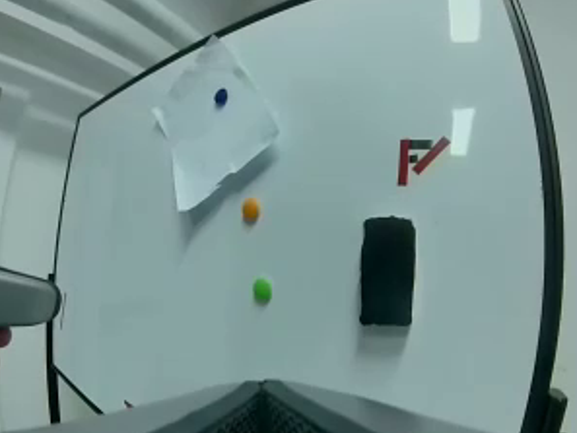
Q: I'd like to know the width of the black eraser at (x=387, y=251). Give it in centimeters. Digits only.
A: 5.4
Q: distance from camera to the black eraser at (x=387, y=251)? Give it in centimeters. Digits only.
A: 29.0
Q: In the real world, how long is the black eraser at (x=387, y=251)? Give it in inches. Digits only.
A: 4.4
